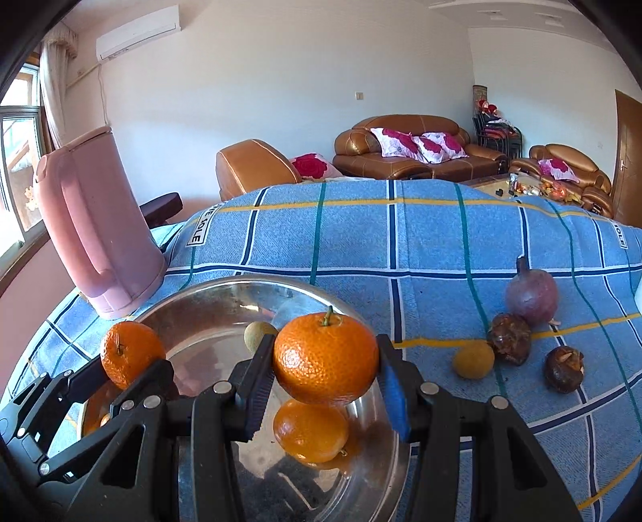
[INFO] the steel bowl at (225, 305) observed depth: 8.0 in
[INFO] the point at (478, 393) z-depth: 5.0 in
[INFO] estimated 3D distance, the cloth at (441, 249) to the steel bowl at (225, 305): 8.3 in
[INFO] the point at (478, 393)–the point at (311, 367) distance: 4.8 in
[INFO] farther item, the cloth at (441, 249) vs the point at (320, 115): the point at (320, 115)
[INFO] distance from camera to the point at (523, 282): 5.7 in
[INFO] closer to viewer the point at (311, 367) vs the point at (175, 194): the point at (311, 367)
